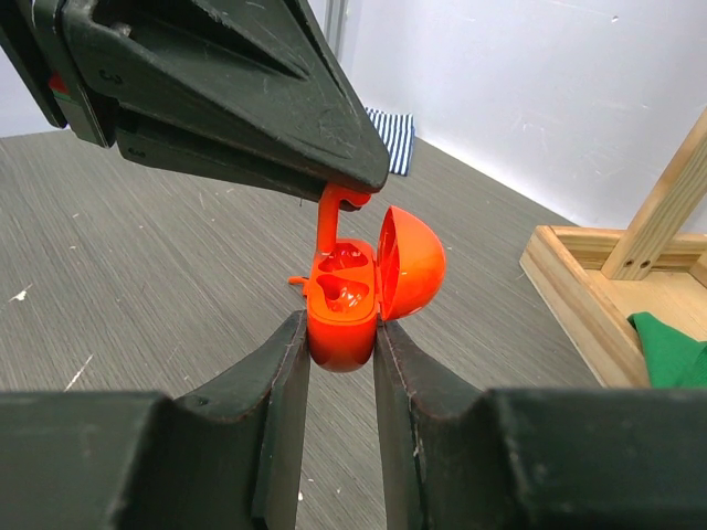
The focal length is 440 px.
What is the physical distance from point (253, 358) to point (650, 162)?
23.84 inches

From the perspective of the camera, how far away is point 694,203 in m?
0.427

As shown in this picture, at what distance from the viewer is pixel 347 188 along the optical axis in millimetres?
126

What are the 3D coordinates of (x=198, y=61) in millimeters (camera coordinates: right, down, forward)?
(-37, -51, 106)

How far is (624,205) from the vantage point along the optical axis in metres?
0.569

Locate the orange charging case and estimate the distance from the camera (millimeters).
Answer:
(354, 301), 126 millimeters

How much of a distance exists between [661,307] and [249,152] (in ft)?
1.637

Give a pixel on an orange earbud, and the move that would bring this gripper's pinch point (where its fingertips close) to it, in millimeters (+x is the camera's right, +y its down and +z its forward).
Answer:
(328, 226), offset (-4, -31, -14)

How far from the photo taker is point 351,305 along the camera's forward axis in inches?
4.89

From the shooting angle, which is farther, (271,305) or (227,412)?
(271,305)

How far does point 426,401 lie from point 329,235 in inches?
2.96

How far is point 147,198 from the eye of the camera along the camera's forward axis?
0.490m

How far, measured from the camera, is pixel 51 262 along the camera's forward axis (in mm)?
389

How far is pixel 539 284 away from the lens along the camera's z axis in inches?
17.93

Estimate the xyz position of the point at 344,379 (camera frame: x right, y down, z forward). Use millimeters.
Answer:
(-3, 85, 337)

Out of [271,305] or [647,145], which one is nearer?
[271,305]

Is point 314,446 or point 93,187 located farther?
point 93,187

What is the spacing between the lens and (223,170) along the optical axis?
0.434ft

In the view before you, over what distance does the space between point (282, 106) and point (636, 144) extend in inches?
22.76
